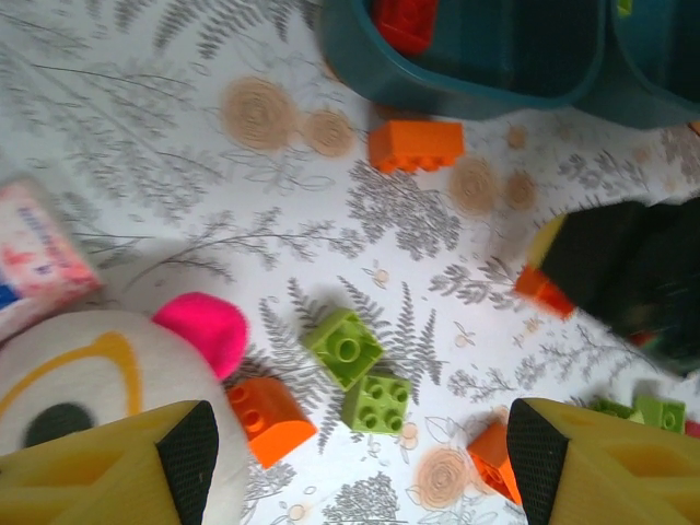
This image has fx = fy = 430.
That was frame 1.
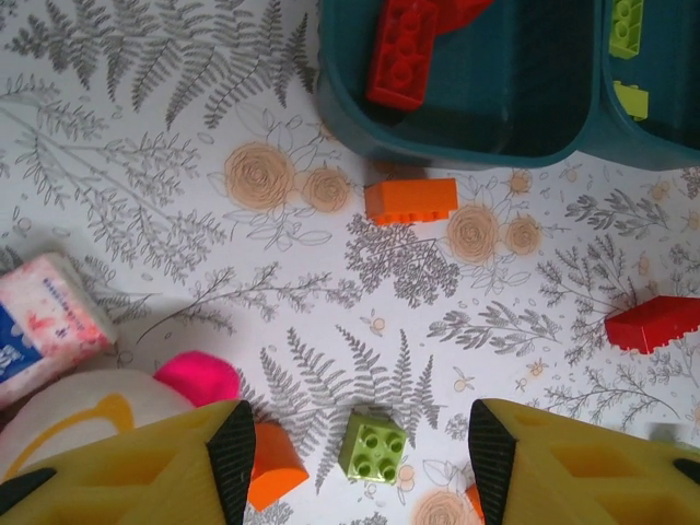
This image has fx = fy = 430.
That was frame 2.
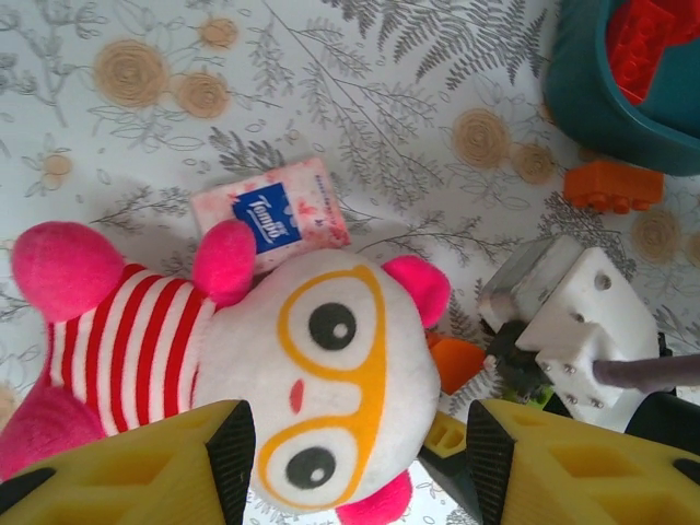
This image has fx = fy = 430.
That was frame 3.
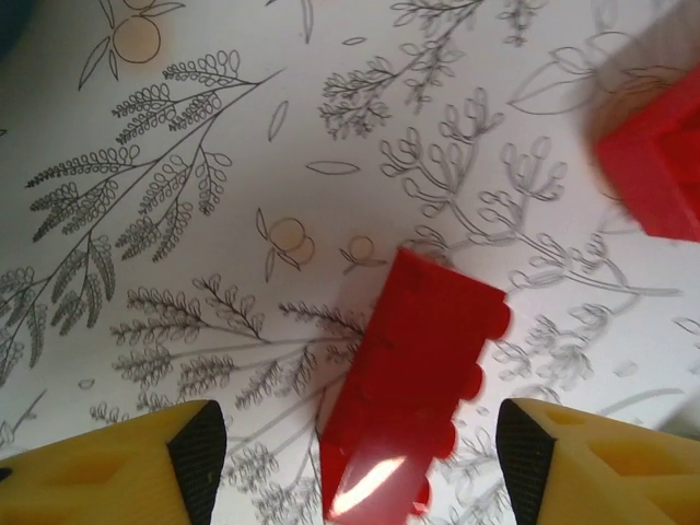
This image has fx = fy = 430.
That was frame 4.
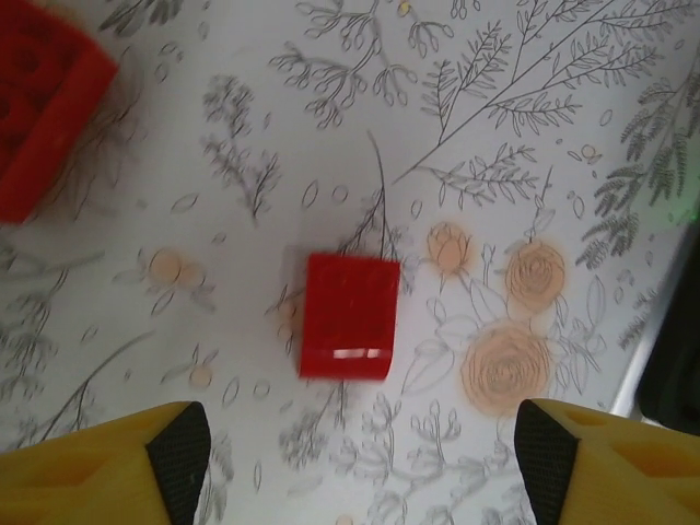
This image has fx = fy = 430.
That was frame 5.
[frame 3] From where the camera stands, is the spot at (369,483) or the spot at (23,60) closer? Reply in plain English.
I'd say the spot at (369,483).
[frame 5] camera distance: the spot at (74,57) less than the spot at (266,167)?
Yes.
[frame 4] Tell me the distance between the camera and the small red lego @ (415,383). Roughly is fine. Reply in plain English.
Around 4 inches.
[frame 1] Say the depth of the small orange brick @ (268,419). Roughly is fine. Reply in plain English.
Roughly 8 inches from the viewpoint.
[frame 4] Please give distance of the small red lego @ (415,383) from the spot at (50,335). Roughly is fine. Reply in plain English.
They're about 4 inches apart.
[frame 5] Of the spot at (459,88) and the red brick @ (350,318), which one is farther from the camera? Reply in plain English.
It's the spot at (459,88).
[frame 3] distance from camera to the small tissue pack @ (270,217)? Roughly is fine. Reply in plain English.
Roughly 9 inches.
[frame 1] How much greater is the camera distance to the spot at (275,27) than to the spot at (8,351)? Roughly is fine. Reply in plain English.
Something like 4 inches.
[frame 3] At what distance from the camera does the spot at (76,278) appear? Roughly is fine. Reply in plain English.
About 7 inches from the camera.
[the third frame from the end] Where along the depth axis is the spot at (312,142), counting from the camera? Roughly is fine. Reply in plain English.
I'd estimate 10 inches.
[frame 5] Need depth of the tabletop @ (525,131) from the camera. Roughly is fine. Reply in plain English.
7 inches.
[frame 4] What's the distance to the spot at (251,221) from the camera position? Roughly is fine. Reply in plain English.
Depth: 4 inches.
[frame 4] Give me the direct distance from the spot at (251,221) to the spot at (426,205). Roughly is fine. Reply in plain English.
Looks like 2 inches.
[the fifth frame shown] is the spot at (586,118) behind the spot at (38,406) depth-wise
Yes.
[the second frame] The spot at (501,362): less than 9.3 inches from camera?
No.
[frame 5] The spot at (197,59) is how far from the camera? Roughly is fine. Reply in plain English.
Depth: 6 inches.
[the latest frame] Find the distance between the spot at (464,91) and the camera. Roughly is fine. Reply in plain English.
Depth: 7 inches.
